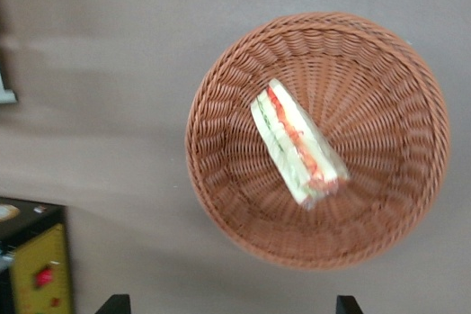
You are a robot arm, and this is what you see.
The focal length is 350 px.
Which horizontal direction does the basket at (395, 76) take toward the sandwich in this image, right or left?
left
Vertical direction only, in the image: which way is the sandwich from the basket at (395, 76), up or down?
down
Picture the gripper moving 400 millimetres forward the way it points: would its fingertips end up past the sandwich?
yes
